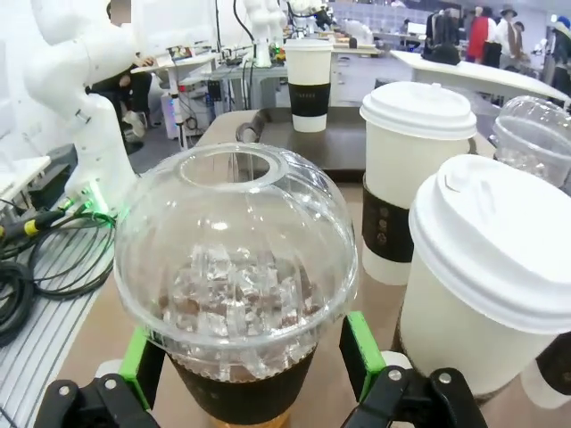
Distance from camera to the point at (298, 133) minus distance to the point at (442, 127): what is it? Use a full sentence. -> Taking the point at (442, 127) as the reference, the point at (298, 133) is farther away by 404 millimeters.
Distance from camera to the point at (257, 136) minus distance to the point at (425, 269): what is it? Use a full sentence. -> Taking the point at (425, 269) as the reference, the point at (257, 136) is farther away by 462 millimeters.
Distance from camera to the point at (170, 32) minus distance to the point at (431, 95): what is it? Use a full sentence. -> Taking the point at (431, 95) as the reference, the point at (170, 32) is farther away by 1670 millimeters.
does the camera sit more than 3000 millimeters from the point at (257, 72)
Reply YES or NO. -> NO
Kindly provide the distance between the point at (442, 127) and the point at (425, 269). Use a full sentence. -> The Euclidean distance from the point at (442, 127) to the point at (425, 269) measures 119 millimeters.
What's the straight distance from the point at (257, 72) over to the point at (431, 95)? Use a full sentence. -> The estimated distance from the point at (431, 95) to the point at (257, 72) is 2053 millimeters.
